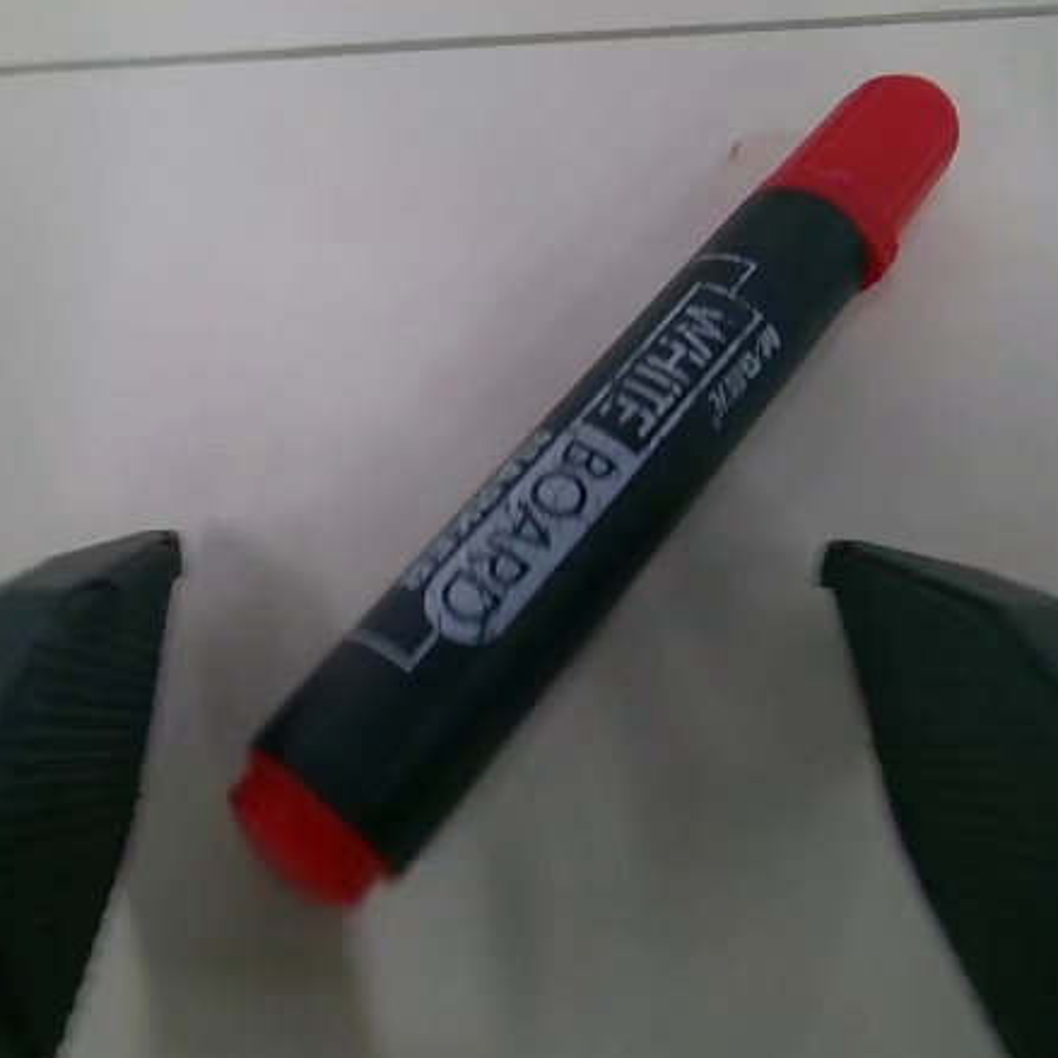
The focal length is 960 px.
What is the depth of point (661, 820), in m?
0.10
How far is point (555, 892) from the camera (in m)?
0.09
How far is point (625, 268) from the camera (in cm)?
12.6
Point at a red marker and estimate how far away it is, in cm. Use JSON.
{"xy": [362, 765], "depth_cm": 8.4}
